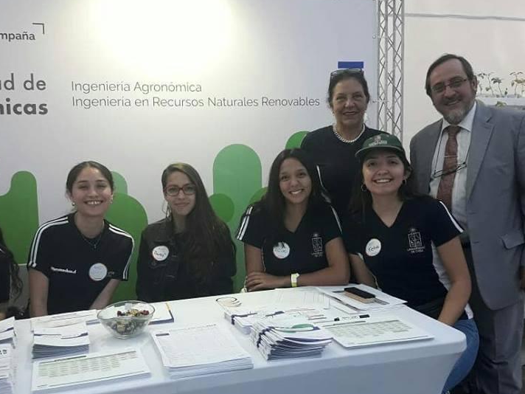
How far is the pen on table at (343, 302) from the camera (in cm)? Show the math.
Edges: (323, 293), (359, 311)
Physical span ≈ 14.2 cm
Span in pixels = √((359 - 323)² + (311 - 293)²) = 40 px
Focal length ≈ 530 px
Depth = focal length × physical span / span in pixels = 530 × 14.2 / 40 = 188.2 cm
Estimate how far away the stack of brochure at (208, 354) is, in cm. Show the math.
Edges: (159, 355), (241, 345)
Physical span ≈ 21.8 cm
Span in pixels = √((241 - 159)² + (355 - 345)²) = 83 px
Depth = focal length × physical span / span in pixels = 530 × 21.8 / 83 = 139.2 cm
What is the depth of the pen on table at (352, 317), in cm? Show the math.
Edges: (335, 320), (369, 316)
Physical span ≈ 11.0 cm
Span in pixels = √((369 - 335)² + (320 - 316)²) = 34 px
Depth = focal length × physical span / span in pixels = 530 × 11.0 / 34 = 171.5 cm
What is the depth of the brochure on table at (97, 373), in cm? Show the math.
Edges: (31, 378), (145, 361)
Physical span ≈ 28.2 cm
Span in pixels = √((145 - 31)² + (378 - 361)²) = 115 px
Depth = focal length × physical span / span in pixels = 530 × 28.2 / 115 = 130.0 cm
